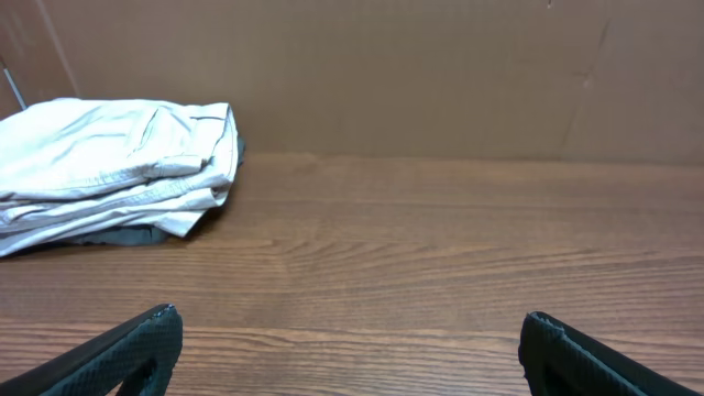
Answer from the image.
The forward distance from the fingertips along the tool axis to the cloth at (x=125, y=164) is 28.4 centimetres.
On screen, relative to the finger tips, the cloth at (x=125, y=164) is higher.
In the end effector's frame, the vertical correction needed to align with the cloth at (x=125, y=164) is 6.1 centimetres down.
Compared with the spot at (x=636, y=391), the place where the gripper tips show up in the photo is higher.
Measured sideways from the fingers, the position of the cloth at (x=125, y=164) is 24.3 centimetres left.
